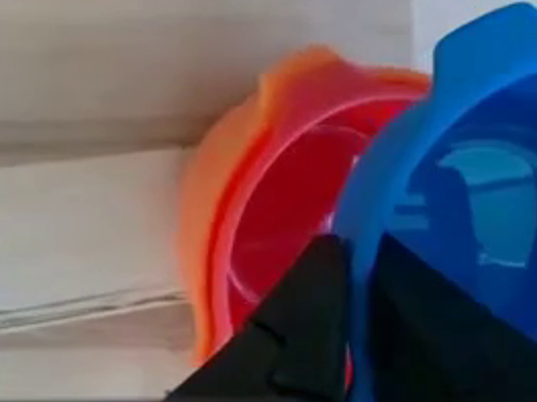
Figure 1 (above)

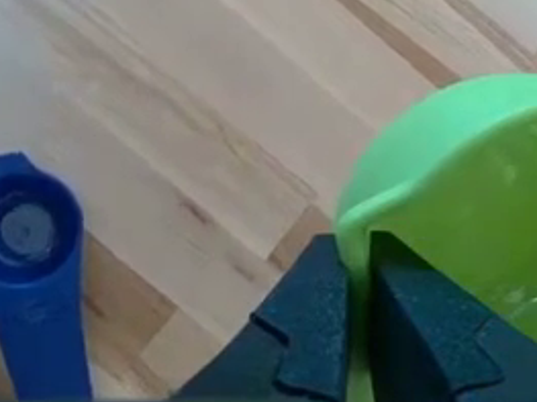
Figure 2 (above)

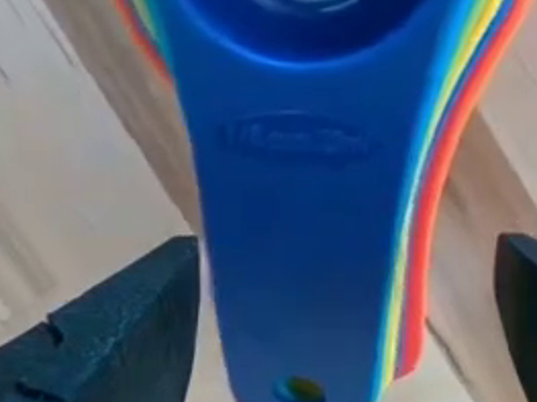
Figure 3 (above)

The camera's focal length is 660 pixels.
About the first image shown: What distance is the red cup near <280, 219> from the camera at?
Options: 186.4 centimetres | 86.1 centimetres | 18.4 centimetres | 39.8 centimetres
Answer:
18.4 centimetres
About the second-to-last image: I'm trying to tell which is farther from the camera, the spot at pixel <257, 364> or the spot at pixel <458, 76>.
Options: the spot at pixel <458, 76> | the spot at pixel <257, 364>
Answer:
the spot at pixel <458, 76>
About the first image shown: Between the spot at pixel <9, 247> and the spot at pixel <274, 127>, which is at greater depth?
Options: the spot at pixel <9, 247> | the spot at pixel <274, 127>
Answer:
the spot at pixel <9, 247>
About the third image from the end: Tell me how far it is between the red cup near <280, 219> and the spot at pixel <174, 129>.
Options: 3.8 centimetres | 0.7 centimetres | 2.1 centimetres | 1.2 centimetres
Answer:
3.8 centimetres
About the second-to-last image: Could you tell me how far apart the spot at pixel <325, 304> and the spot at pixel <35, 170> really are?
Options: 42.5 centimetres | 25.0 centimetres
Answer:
25.0 centimetres
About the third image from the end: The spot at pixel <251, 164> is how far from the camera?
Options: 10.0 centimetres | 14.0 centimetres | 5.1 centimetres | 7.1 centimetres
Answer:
14.0 centimetres
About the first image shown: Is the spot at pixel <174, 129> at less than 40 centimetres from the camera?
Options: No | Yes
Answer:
Yes
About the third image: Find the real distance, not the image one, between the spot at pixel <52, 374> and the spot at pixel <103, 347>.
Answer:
0.6 centimetres
